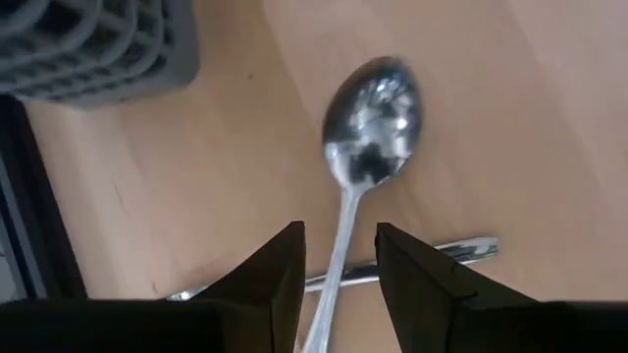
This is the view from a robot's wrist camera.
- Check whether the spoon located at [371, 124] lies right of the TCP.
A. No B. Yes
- B. Yes
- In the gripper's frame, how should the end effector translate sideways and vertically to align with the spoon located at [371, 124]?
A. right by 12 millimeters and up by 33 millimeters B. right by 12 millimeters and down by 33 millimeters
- A. right by 12 millimeters and up by 33 millimeters
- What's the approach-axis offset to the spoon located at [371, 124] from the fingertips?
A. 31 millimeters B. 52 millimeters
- A. 31 millimeters
